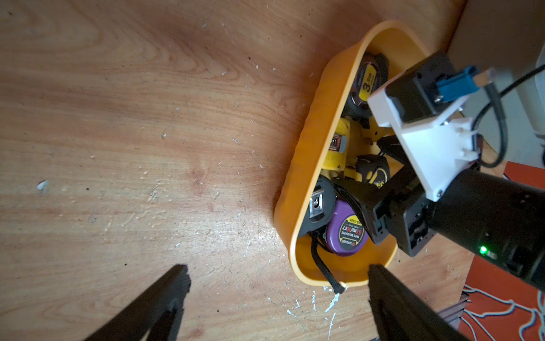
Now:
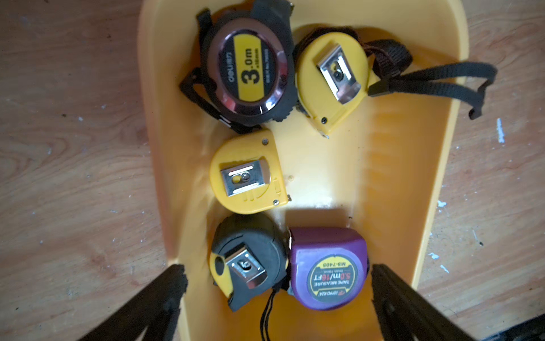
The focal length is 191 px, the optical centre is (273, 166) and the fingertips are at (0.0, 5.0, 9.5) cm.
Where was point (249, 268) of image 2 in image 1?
[316, 206]
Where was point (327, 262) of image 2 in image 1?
[352, 218]
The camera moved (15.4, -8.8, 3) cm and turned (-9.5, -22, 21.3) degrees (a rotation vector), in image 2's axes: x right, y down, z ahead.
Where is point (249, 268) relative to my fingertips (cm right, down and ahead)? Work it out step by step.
Match in image 1: (316, 206)
Lens distortion: small
Without the rotation = (316, 206) rotated by (9.5, 22, -21.3) degrees = (411, 142)
Shift in x = 411 − 249 = 162 px
Pixels from centre = 411 − 273 = 138 px
Depth = (focal length × move right − pixels from centre × move ahead) ÷ shift = (191 × 15.4 − 138 × 3) ÷ 162 = (2941.4 − 414) ÷ 162 = 2527.4 ÷ 162 = 15.6 cm
Right of the camera ≈ -2.0 cm
Down from the camera ≈ 7.8 cm
Offset = (right, down, depth) − fingertips = (-2.0, 7.8, 15.6) − (0.0, 5.0, 9.5) = (-2.0, 2.8, 6.1) cm
Between the fingers? no
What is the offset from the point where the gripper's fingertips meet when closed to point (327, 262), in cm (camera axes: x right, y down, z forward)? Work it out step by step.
Match in image 1: (352, 218)
Lens distortion: small
Without the rotation = (352, 218) rotated by (9.5, 22, -21.3) degrees = (469, 139)
Shift in x = 469 − 327 = 142 px
Pixels from centre = 469 − 273 = 196 px
Depth = (focal length × move right − pixels from centre × move ahead) ÷ shift = (191 × 15.4 − 196 × 3) ÷ 142 = (2941.4 − 588) ÷ 142 = 2353.4 ÷ 142 = 16.6 cm
Right of the camera ≈ 4.7 cm
Down from the camera ≈ 7.7 cm
Offset = (right, down, depth) − fingertips = (4.7, 7.7, 16.6) − (0.0, 5.0, 9.5) = (4.7, 2.7, 7.1) cm
Between the fingers? no
